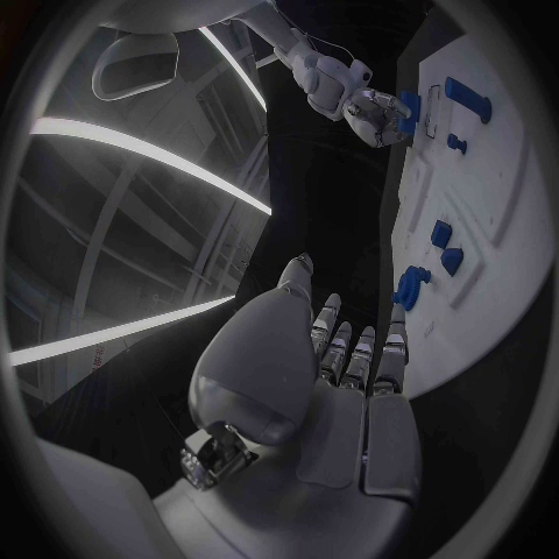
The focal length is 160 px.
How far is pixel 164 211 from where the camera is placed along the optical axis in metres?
1.772
